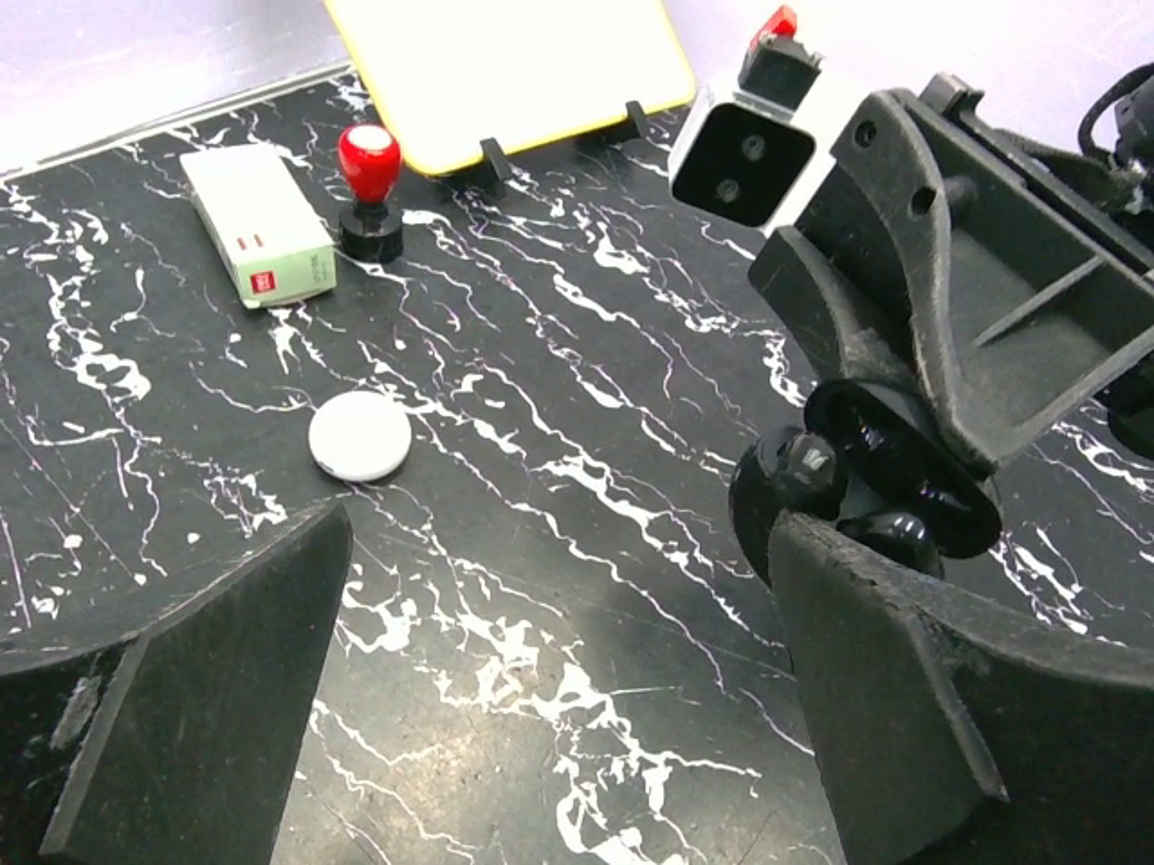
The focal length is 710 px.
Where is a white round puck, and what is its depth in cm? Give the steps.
Pixel: (357, 433)
Edges: (309, 437), (410, 437)
Apparent span = 410 - 309 = 101 px
True span ~ 4.9 cm
Depth = focal length * true span / apparent span = 710 * 4.9 / 101 = 34.4 cm
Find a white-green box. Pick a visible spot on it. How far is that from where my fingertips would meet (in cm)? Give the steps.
Where the fingertips would meet: pixel (555, 527), depth ~ 14.9 cm
White-green box: pixel (274, 244), depth ~ 38.7 cm
Forward = object depth - fingertip depth = 38.7 - 14.9 = 23.8 cm
Right of the fingertips ~ -15.7 cm
Down from the fingertips ~ -12.5 cm
Distance = sqrt(forward**2 + right**2 + down**2) = sqrt(23.8**2 + (-15.7)**2 + (-12.5)**2) = 31.1 cm
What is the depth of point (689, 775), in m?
0.299
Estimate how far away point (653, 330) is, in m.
0.462
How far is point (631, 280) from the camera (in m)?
0.489
